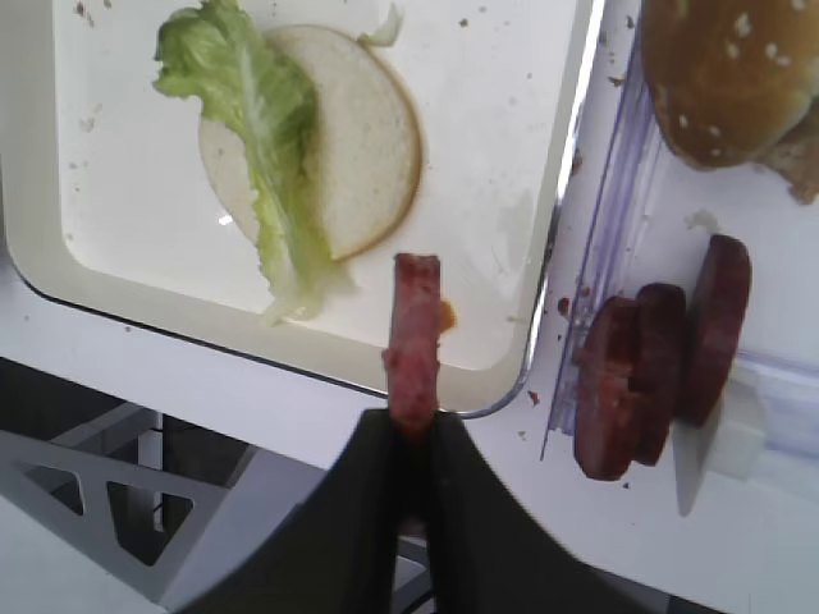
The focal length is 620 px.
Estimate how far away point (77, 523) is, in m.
0.437
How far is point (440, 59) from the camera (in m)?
0.232
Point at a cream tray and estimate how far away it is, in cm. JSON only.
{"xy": [507, 361], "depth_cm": 25.1}
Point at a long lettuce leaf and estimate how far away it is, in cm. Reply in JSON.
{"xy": [256, 122], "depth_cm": 21.8}
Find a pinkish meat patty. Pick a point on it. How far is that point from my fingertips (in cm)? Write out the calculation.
Where the fingertips would meet: pixel (411, 460), depth ~ 11.9 cm
Pinkish meat patty: pixel (416, 335), depth ~ 11.7 cm
Ahead = object depth - fingertip depth = 11.7 - 11.9 = -0.2 cm
Right of the fingertips ~ 0.1 cm
Down from the fingertips ~ -2.4 cm
Distance = sqrt(ahead**2 + right**2 + down**2) = sqrt((-0.2)**2 + 0.1**2 + (-2.4)**2) = 2.4 cm
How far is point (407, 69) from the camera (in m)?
0.237
